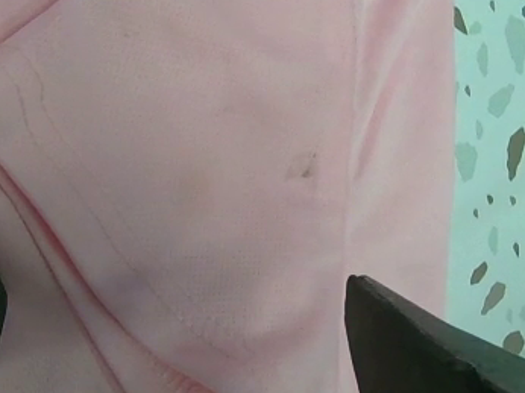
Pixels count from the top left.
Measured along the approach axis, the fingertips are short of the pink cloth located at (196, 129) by 3.9 cm.
